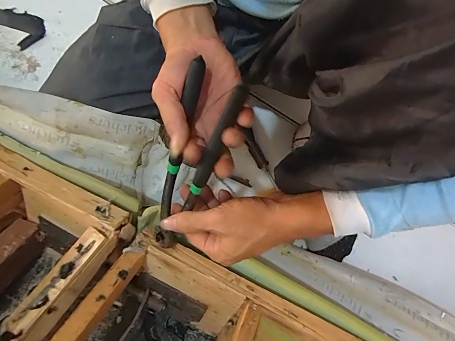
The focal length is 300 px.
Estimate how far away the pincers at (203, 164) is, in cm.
33.0
